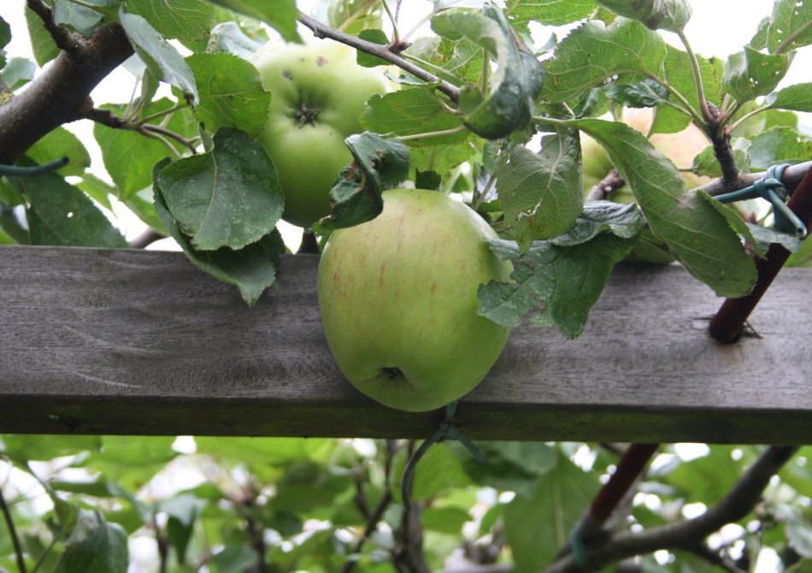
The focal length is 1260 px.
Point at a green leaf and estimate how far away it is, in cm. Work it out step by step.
Position in the image: (677, 211)
Endpoints: (590, 119), (747, 292)
Span in pixels = sqrt((747 - 590)**2 + (292 - 119)**2) = 234 px
Actual span ~ 8.9 cm
Depth = focal length * actual span / span in pixels = 1260 * 8.9 / 234 = 47.9 cm
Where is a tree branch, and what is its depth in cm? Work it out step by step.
Position in the image: (379, 53)
Endpoints: (299, 15), (458, 91)
Span in pixels = sqrt((458 - 299)**2 + (91 - 15)**2) = 176 px
Actual span ~ 6.8 cm
Depth = focal length * actual span / span in pixels = 1260 * 6.8 / 176 = 48.7 cm
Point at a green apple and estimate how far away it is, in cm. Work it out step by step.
Position in the image: (412, 300)
Endpoints: (408, 410), (414, 191)
Span in pixels = sqrt((414 - 408)**2 + (410 - 191)**2) = 219 px
Actual span ~ 8.4 cm
Depth = focal length * actual span / span in pixels = 1260 * 8.4 / 219 = 48.3 cm
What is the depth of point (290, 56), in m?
0.55
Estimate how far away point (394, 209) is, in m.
0.50
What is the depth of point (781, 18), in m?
0.51
